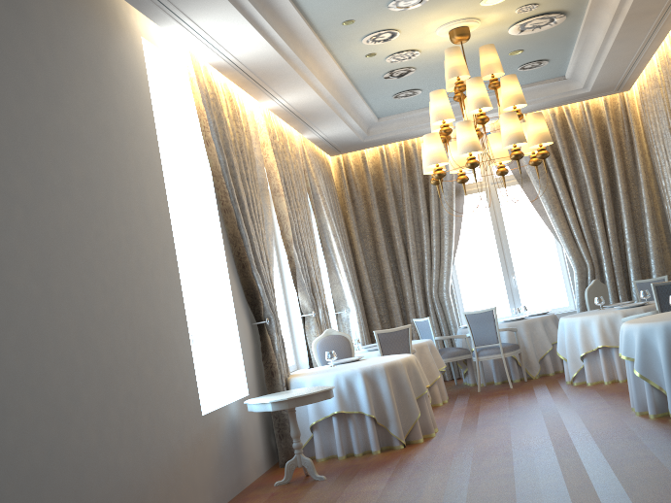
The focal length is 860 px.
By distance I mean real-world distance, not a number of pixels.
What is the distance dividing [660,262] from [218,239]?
8124mm

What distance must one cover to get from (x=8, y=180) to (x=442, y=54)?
7105 mm

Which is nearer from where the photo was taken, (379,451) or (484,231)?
(379,451)

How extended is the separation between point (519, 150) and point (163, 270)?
409 centimetres

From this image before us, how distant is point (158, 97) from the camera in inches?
344

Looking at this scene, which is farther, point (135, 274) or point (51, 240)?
point (135, 274)

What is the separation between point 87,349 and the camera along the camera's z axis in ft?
17.6

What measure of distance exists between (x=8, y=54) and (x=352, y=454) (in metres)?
5.26

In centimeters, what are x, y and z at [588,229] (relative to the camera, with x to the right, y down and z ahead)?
(403, -36, 1407)

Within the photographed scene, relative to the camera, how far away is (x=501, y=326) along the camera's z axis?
12711mm

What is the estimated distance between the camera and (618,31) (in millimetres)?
10317

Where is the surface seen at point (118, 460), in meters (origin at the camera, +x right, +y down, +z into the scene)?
(-1.39, 1.34, 5.50)

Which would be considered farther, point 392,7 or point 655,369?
point 392,7

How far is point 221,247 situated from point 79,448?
3.75 meters

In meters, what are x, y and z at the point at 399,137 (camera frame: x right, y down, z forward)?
(1.06, -1.89, 14.31)

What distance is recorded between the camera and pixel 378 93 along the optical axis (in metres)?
12.1

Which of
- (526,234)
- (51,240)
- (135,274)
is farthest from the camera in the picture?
(526,234)

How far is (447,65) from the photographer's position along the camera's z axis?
944 centimetres

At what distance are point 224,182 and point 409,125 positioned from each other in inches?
235

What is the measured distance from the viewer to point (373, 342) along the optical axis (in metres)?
14.6

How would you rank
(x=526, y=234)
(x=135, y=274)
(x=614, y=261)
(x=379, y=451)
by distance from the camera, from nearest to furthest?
(x=135, y=274) < (x=379, y=451) < (x=614, y=261) < (x=526, y=234)

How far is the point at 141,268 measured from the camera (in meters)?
6.42

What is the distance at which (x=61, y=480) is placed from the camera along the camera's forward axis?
4778 mm
